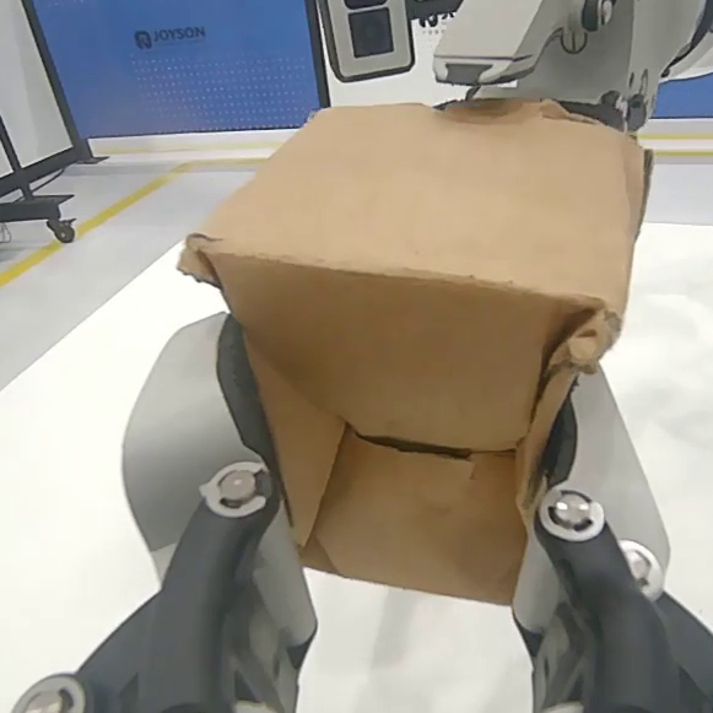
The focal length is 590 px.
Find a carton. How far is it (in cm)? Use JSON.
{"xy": [428, 254], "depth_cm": 10.1}
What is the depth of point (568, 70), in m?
0.184
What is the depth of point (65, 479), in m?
0.323
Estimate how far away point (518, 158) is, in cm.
12.2
